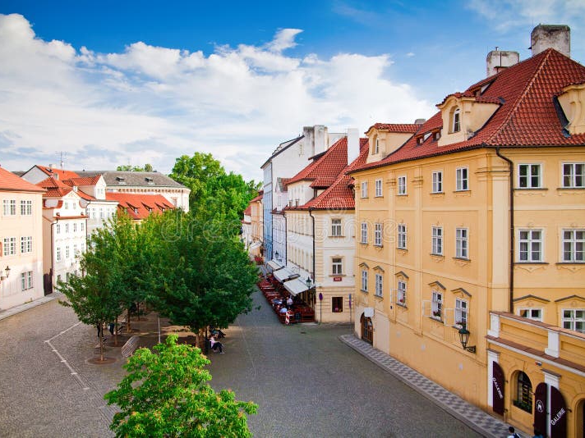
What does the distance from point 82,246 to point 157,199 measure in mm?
23748

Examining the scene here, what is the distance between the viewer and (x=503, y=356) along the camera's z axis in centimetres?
1638

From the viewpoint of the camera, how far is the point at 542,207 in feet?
55.6

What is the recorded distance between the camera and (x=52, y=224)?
142 feet

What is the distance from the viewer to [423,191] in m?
21.3

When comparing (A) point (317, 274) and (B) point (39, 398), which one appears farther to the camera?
(A) point (317, 274)

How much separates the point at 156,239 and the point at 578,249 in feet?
76.4

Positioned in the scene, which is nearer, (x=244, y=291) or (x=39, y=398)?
(x=39, y=398)

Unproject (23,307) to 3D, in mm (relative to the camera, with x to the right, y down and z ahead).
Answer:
(-20624, 6833, 36529)

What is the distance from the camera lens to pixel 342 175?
3515 cm

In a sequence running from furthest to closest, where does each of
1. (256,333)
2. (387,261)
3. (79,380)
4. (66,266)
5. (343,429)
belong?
(66,266) > (256,333) > (387,261) > (79,380) > (343,429)

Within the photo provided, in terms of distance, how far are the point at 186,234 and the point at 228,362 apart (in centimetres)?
689

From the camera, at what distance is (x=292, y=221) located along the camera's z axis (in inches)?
1582

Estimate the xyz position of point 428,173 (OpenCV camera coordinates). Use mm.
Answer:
(5849, -1962, 20781)

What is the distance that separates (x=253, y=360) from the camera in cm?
2400

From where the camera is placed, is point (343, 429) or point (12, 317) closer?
point (343, 429)

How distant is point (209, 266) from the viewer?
957 inches

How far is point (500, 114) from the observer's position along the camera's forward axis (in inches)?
720

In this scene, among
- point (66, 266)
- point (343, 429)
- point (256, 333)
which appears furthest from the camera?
point (66, 266)

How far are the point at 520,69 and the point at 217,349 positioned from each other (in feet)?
65.0

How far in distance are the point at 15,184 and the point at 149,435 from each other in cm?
3523

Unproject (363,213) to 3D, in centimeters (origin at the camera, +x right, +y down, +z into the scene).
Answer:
(411, -31, 2786)

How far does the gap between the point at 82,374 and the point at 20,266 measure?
1991 cm
